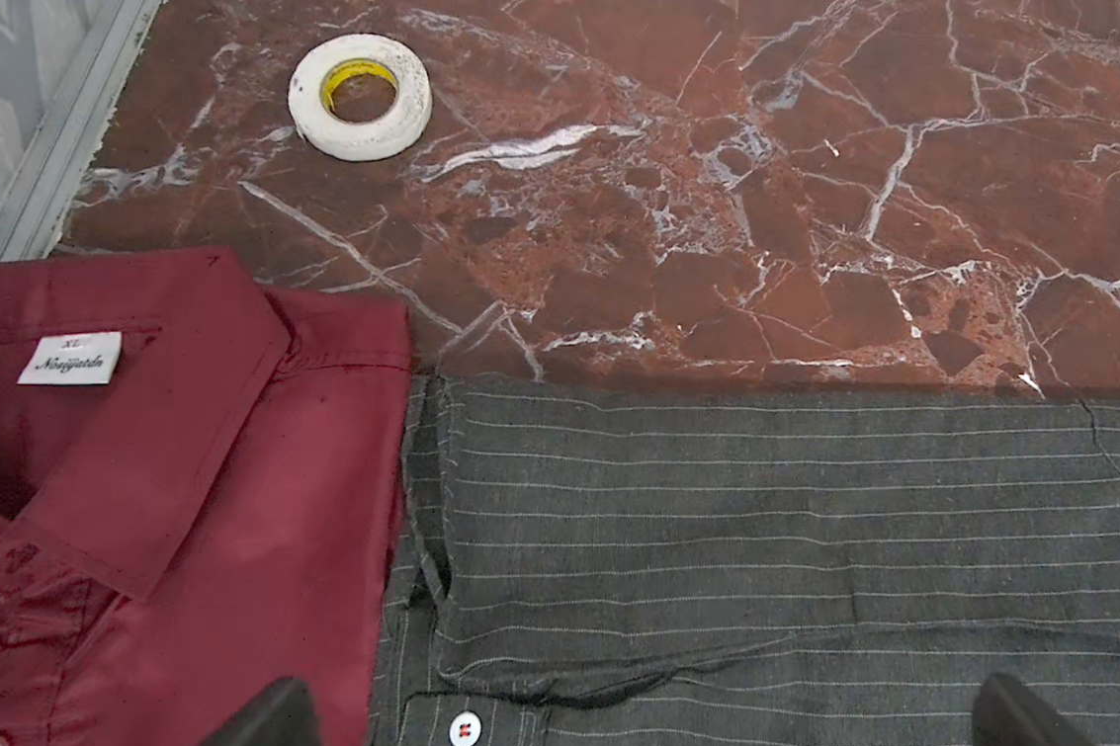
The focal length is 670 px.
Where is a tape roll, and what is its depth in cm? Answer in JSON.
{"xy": [348, 57], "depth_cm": 37.0}
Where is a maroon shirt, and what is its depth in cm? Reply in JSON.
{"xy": [12, 576], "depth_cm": 24.9}
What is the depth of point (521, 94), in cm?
38.4
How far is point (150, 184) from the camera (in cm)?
34.5
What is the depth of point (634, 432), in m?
0.30
